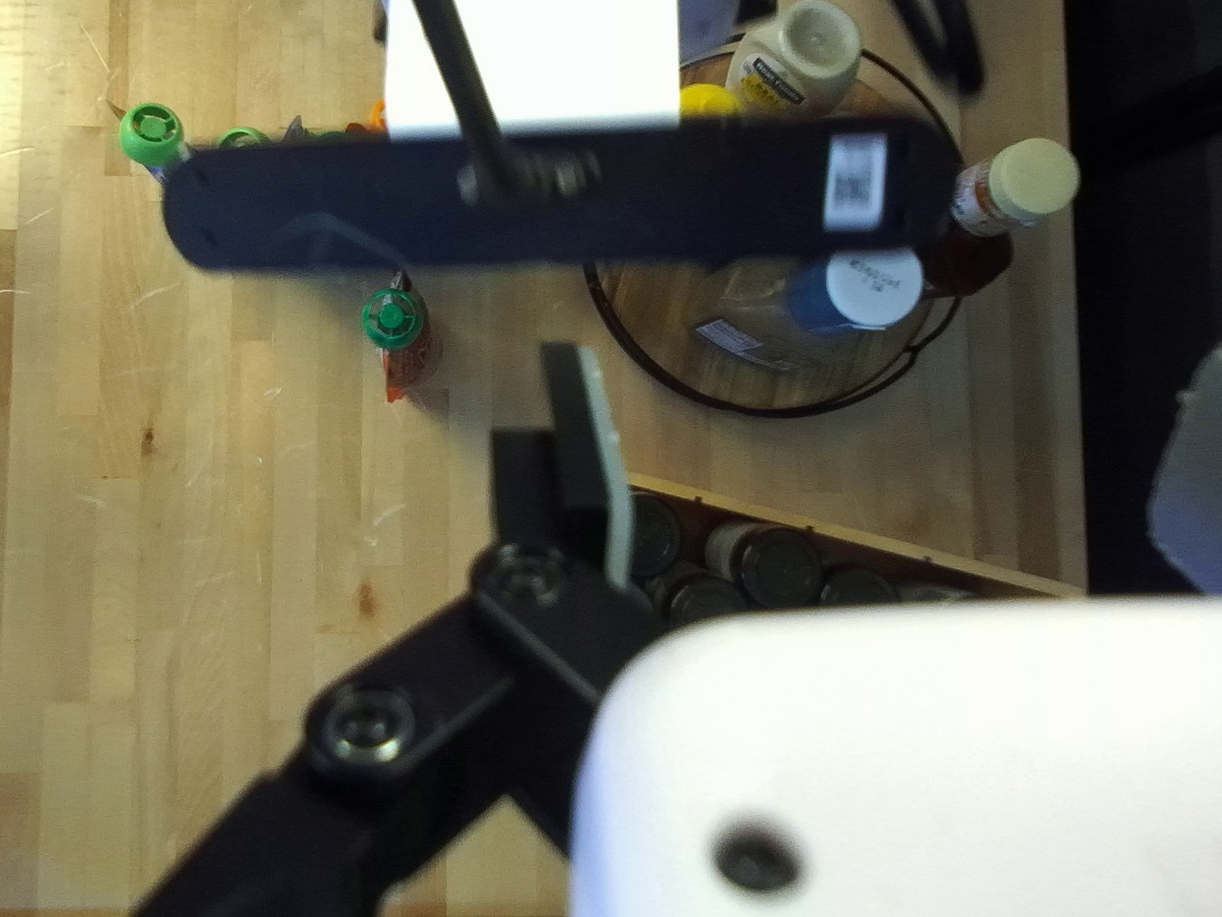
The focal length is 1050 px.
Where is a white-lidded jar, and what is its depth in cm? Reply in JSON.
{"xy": [1019, 187], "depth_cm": 45.7}
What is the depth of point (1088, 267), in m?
0.890
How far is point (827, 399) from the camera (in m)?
0.657
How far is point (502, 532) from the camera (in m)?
0.132
